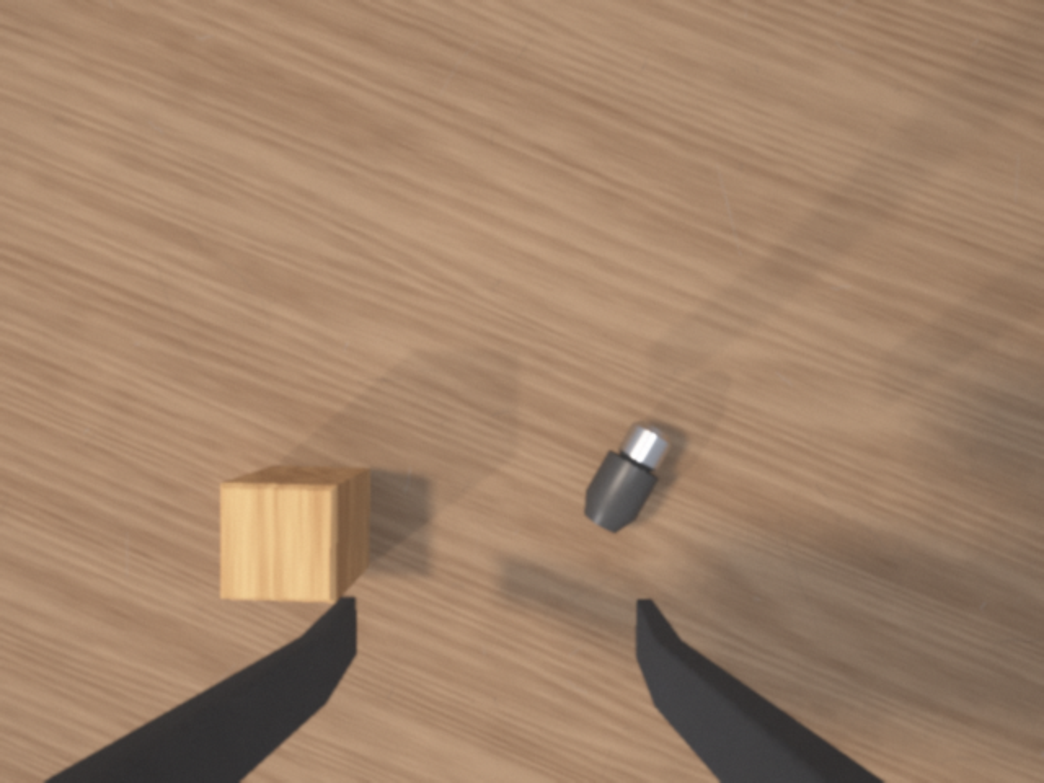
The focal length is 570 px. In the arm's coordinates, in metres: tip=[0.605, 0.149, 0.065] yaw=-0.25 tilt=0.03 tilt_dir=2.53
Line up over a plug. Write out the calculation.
Plug: pixel (627, 478)
Going straight down, the gripper lands at: (509, 559)
Error right in the picture ≈ 0.039 m
Error up in the picture ≈ 0.033 m
Picture right, in the arm's axes = (cos(yaw), sin(yaw)) = (cos(-0.25), sin(-0.25)) = (0.969, -0.247)
Picture up, in the arm's axes = (-sin(yaw), cos(yaw)) = (0.247, 0.969)
Move = error right · picture right + error up · picture up = 0.039 · (0.969, -0.247) + 0.033 · (0.247, 0.969) = (0.046, 0.022) m
Target = tip + move = (0.605, 0.149) + (0.046, 0.022) = (0.651, 0.171) m
Length of the move = √(0.046² + 0.022²) = 0.051 m
Lined up to begin with (within 0.02 m)? 0.051 ≥ 0.02, so no
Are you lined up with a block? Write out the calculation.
Block: pixel (296, 532)
Going straight down, the gripper lands at: (509, 559)
Error right in the picture ≈ -0.061 m
Error up in the picture ≈ 0.018 m
Picture right, in the arm's axes = (cos(yaw), sin(yaw)) = (cos(-0.25), sin(-0.25)) = (0.969, -0.247)
Picture up, in the arm's axes = (-sin(yaw), cos(yaw)) = (0.247, 0.969)
Move = error right · picture right + error up · picture up = -0.061 · (0.969, -0.247) + 0.018 · (0.247, 0.969) = (-0.055, 0.033) m
Target = tip + move = (0.605, 0.149) + (-0.055, 0.033) = (0.550, 0.182) m
Length of the move = √((-0.055)² + 0.033²) = 0.064 m
Lined up (within 0.02 m)? 0.064 ≥ 0.02, so no
